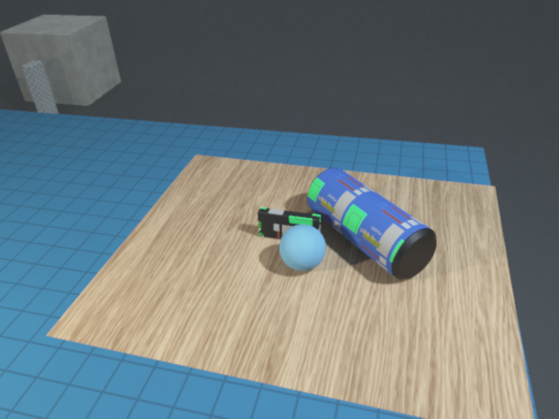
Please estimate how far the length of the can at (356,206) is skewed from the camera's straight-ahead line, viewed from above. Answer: About 31°
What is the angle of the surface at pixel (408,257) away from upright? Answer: About 1°
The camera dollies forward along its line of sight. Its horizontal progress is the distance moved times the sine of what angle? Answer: About 54°
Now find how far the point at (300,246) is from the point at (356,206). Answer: About 6.9 cm
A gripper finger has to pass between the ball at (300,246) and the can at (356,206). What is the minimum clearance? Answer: About 2.4 cm
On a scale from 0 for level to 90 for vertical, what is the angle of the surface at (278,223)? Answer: About 90°
